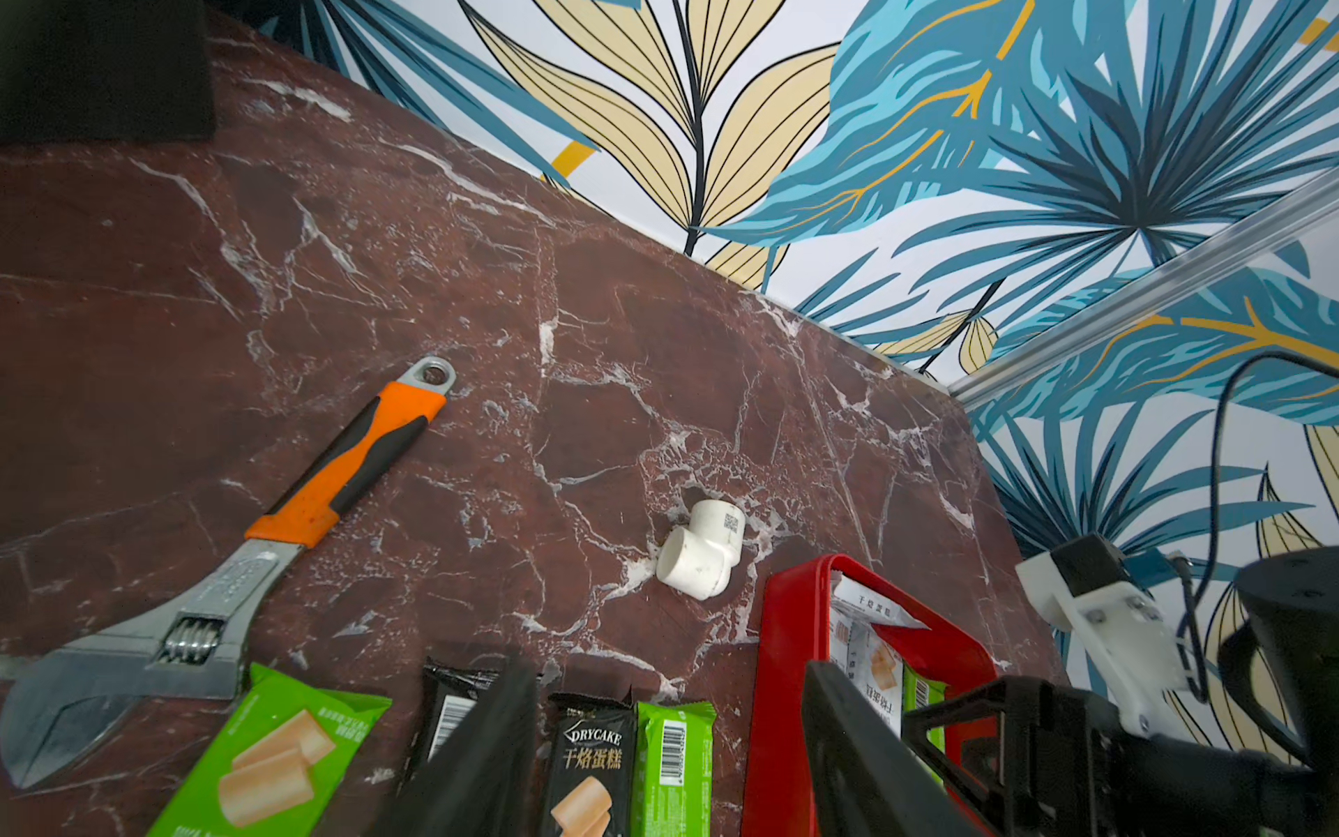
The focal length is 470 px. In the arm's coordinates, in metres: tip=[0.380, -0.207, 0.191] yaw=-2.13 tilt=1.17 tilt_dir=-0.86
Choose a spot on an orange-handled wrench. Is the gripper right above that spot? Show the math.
Orange-handled wrench: pixel (217, 581)
Spot straight below the gripper: (451, 726)
Gap right in the picture ≈ -0.101 m
Gap up in the picture ≈ 0.043 m
Picture right, in the arm's axes = (cos(yaw), sin(yaw)) = (cos(-2.13), sin(-2.13)) = (-0.531, -0.848)
Picture up, in the arm's axes = (-sin(yaw), cos(yaw)) = (0.848, -0.531)
Move = gap right × picture right + gap up × picture up = -0.101 × (-0.531, -0.848) + 0.043 × (0.848, -0.531) = (0.090, 0.063) m
New position = tip + move = (0.380, -0.207) + (0.090, 0.063) = (0.470, -0.144) m
Distance to move = √(0.090² + 0.063²) = 0.110 m
Lined up (within 0.02 m)? 0.110 ≥ 0.02, so no
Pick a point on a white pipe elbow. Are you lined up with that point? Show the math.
White pipe elbow: pixel (699, 550)
Spot straight below the gripper: (451, 726)
Gap right in the picture ≈ 0.115 m
Gap up in the picture ≈ 0.087 m
Picture right, in the arm's axes = (cos(yaw), sin(yaw)) = (cos(-2.13), sin(-2.13)) = (-0.531, -0.848)
Picture up, in the arm's axes = (-sin(yaw), cos(yaw)) = (0.848, -0.531)
Move = gap right × picture right + gap up × picture up = 0.115 × (-0.531, -0.848) + 0.087 × (0.848, -0.531) = (0.013, -0.144) m
New position = tip + move = (0.380, -0.207) + (0.013, -0.144) = (0.393, -0.351) m
Distance to move = √(0.013² + (-0.144)²) = 0.145 m
Lined up (within 0.02 m)? 0.145 ≥ 0.02, so no
